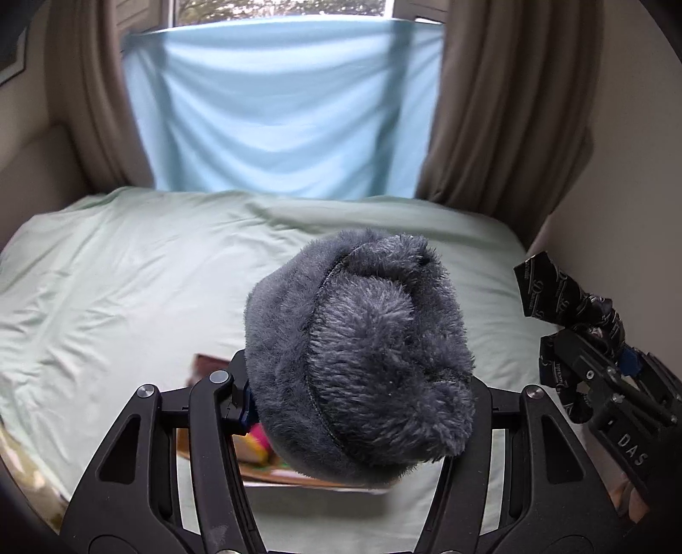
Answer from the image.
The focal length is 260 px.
1. Which lies at a shorter distance from the camera: the spot at pixel <240, 288> or the light blue cloth near <277, 107>?
The closer one is the spot at pixel <240, 288>.
2. whats closer to the camera the fluffy grey plush hat near <362, 354> or the pale green sheet near <128, 277>
It's the fluffy grey plush hat.
3. What depth would a depth sensor at the camera report for the spot at pixel <168, 224>?
It's 0.694 meters away.
4. distance from camera to the spot at pixel <314, 223>?
I'd estimate 0.696 meters.
